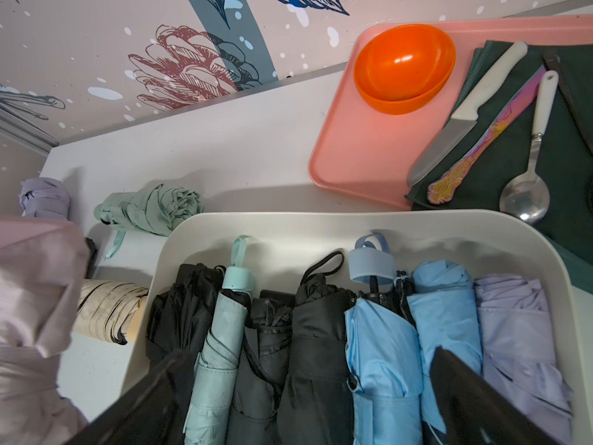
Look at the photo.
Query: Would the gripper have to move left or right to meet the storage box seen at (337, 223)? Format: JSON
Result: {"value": "right"}
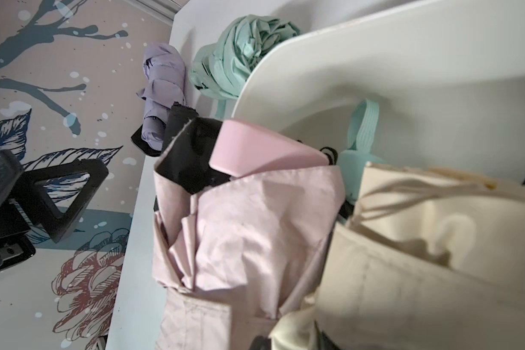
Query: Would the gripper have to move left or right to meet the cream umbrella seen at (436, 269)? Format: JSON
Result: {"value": "right"}
